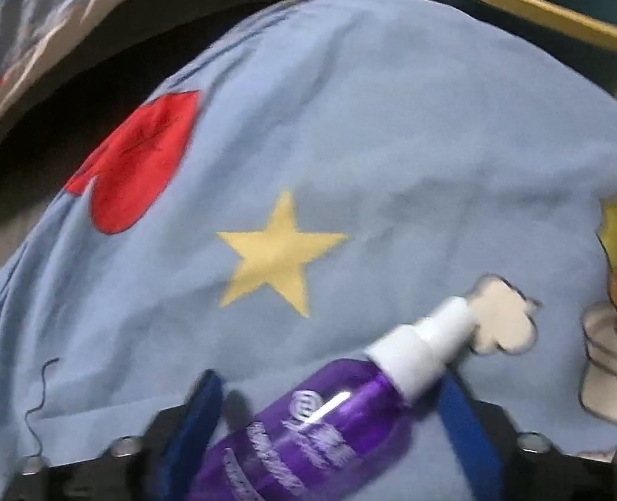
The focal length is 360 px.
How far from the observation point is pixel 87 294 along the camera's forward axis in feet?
0.485

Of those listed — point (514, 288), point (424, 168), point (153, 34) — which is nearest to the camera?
point (514, 288)

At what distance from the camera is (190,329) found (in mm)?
136

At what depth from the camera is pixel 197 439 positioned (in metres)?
0.087

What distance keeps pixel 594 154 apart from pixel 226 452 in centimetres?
20.7

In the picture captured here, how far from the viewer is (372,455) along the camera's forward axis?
0.107 meters

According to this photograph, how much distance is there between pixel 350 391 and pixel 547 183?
12.5 centimetres

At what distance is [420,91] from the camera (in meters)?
0.166

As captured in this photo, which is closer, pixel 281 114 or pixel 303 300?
pixel 303 300

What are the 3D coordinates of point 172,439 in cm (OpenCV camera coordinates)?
(-3.5, 4.6, 7.6)

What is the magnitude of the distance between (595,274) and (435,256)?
0.073m

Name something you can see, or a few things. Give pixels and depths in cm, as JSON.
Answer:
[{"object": "purple spray bottle", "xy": [307, 445], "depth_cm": 8.9}, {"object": "blue cartoon-print cushion", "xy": [330, 159], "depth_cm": 15.7}]

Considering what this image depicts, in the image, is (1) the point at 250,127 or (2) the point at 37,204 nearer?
(1) the point at 250,127

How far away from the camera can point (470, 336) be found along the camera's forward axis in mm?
116

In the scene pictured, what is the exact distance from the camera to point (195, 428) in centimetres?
8.6

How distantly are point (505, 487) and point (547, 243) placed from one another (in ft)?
0.341

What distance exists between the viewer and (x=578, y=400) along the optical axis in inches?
3.84

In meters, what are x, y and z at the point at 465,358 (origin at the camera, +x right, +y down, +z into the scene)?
(0.056, 0.037, 0.115)
